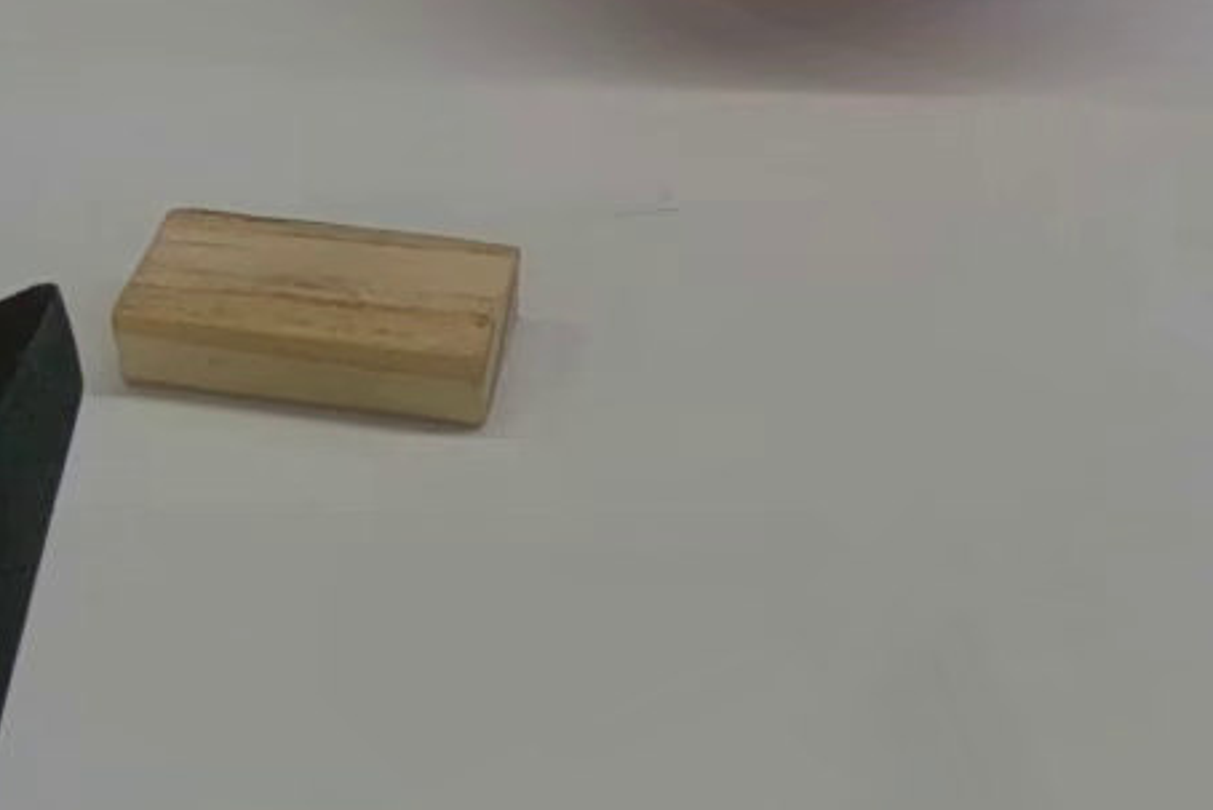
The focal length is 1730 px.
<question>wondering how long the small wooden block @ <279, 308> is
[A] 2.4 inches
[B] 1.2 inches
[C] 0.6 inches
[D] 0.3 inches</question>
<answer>A</answer>
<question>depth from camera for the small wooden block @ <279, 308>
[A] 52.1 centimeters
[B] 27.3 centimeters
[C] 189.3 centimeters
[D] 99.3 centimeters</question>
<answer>B</answer>
